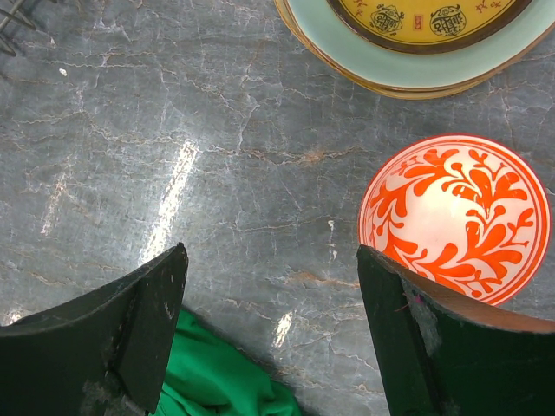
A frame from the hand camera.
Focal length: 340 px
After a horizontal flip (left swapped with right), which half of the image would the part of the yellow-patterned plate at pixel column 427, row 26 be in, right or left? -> left
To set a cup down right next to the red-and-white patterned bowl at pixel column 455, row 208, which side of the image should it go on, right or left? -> right
